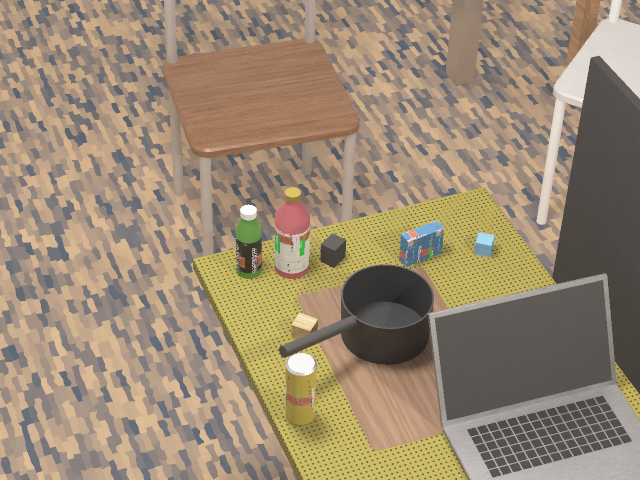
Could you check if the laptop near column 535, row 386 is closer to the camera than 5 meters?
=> yes
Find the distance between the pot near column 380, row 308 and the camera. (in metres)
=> Approximately 2.81 meters.
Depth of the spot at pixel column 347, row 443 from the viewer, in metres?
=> Around 2.57 meters.
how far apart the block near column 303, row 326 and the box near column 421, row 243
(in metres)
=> I get 0.31 meters.
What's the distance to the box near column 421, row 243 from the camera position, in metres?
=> It's 2.89 meters away.
